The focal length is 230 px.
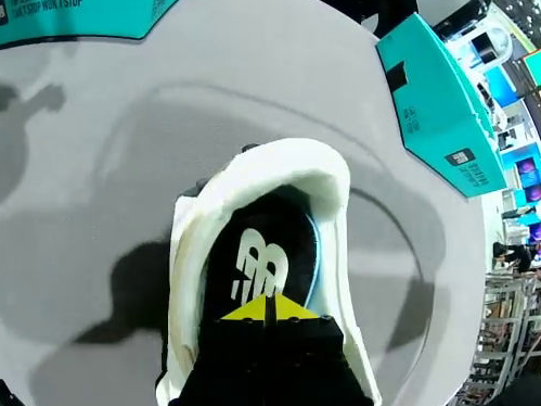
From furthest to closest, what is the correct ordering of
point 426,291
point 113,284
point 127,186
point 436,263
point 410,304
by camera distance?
1. point 436,263
2. point 426,291
3. point 410,304
4. point 127,186
5. point 113,284

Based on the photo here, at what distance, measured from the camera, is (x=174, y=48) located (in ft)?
0.632

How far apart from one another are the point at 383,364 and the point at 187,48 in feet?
1.485

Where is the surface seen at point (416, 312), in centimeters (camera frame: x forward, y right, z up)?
(26.9, 22.3, -16.3)

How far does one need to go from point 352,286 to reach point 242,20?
1.205ft

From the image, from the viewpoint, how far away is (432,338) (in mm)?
283

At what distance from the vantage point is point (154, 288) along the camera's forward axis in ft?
0.474

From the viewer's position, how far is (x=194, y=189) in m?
0.174

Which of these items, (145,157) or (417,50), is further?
(417,50)

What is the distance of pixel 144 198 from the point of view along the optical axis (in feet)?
0.512

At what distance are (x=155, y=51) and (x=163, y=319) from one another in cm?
25.4

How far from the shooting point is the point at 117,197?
14.7 cm

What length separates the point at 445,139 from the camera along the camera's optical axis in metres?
0.275

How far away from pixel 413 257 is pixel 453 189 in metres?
0.282

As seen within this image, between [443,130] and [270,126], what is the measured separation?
26.5 cm

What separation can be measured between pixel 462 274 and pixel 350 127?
0.443 m

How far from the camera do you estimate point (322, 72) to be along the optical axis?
28.1 centimetres

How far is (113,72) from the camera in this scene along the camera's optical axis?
0.159 metres

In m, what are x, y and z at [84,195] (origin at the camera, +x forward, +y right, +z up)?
(0.134, -0.143, 0.007)

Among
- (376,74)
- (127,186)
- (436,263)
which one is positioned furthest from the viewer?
(376,74)

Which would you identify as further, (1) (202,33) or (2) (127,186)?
(1) (202,33)

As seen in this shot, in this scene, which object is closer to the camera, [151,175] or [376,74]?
[151,175]

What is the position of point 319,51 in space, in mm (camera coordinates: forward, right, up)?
(294, 75, 234)
